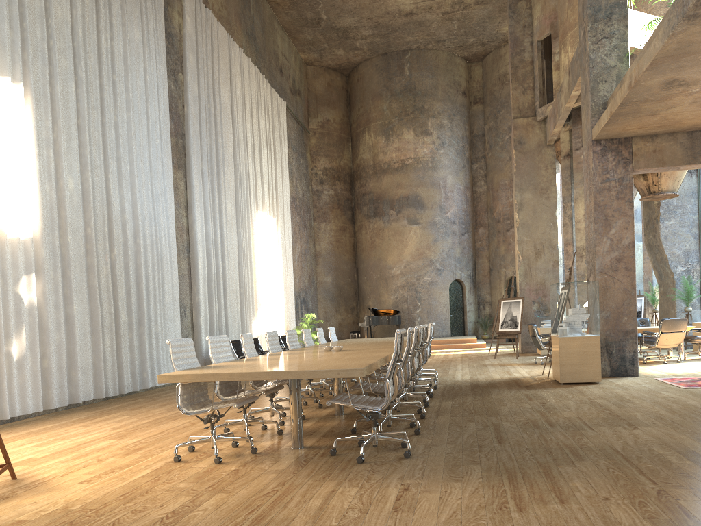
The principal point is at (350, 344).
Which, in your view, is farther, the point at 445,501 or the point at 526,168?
the point at 526,168

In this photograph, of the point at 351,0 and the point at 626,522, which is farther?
the point at 351,0

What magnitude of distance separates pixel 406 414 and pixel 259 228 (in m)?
12.3

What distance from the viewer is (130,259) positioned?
34.1 ft

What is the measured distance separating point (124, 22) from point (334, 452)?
30.8 ft

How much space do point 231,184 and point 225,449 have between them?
36.9 ft

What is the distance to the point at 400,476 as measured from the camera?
13.8ft

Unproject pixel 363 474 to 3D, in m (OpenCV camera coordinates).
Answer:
(0.10, 0.93, 4.30)

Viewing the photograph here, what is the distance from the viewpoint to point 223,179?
584 inches

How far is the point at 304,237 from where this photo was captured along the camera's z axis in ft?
75.3

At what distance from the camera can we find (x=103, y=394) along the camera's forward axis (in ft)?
31.0

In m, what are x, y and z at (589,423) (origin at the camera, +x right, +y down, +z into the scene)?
(2.33, 0.77, 5.87)

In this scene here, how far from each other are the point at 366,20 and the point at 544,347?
14.4 m

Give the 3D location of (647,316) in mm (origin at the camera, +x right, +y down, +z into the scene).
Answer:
(9763, -929, 19746)

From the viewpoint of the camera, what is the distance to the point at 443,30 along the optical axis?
863 inches

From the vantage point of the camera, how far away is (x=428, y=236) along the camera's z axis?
77.5 ft

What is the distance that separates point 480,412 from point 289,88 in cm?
1836

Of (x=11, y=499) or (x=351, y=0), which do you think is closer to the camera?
(x=11, y=499)

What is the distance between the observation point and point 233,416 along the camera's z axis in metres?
7.47

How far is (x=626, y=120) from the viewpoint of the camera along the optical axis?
8.81 m

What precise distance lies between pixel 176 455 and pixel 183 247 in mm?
8421

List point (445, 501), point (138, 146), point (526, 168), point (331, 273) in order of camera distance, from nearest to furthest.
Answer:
point (445, 501)
point (138, 146)
point (526, 168)
point (331, 273)

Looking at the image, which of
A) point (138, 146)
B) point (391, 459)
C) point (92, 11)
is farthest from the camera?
point (138, 146)
